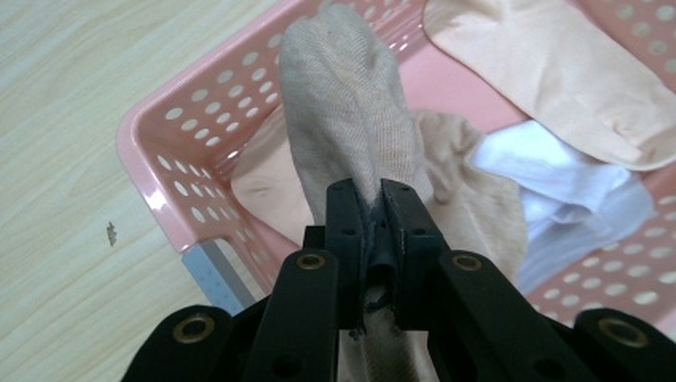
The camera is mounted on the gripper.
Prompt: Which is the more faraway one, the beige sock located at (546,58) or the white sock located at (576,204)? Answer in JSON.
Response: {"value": "beige sock"}

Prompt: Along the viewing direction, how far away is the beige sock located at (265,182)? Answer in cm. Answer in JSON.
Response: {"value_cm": 22.3}

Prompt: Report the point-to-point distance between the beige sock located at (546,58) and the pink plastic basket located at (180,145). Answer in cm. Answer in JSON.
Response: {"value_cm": 23.8}

